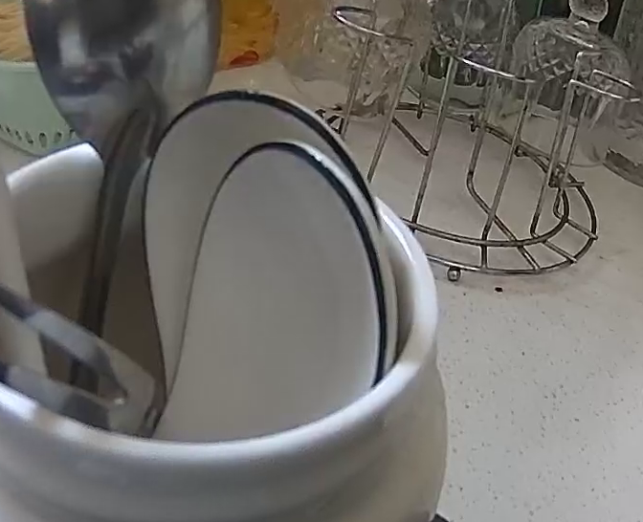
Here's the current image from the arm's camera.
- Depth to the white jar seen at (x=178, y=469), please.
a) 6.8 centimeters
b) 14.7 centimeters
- a
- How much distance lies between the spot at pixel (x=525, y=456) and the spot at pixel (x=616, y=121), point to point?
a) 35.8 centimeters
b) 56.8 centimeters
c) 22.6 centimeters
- c
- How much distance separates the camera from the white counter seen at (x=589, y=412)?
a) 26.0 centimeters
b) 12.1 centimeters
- a
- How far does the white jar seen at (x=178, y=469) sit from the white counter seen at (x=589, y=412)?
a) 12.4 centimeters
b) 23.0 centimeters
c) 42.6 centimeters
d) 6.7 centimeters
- b
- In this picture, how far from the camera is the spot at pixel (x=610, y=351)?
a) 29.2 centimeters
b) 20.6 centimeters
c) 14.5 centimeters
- a
